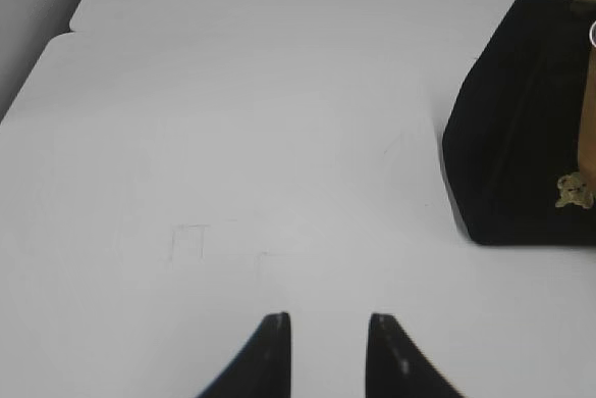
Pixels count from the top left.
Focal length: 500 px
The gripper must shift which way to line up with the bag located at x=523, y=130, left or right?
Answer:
Right.
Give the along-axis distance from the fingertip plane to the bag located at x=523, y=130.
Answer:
About 11.6 inches.
